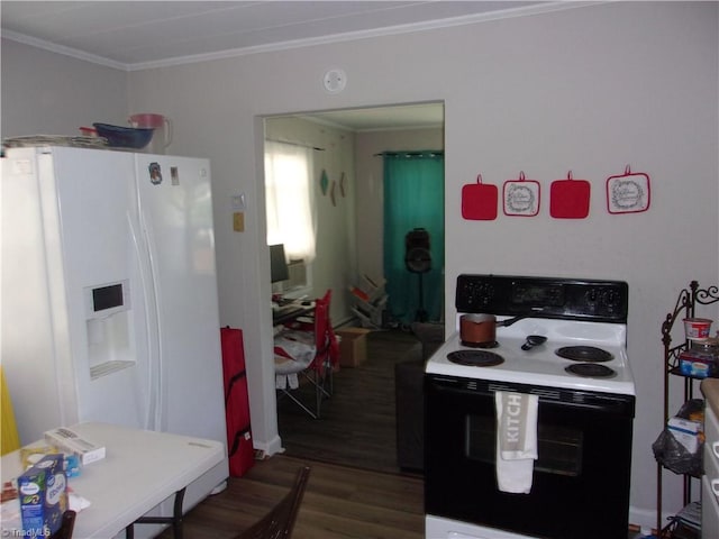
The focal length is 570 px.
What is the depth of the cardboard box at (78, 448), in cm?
163.6
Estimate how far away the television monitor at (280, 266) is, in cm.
497.3
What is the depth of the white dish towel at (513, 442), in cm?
201.2
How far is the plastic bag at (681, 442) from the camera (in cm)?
211.1
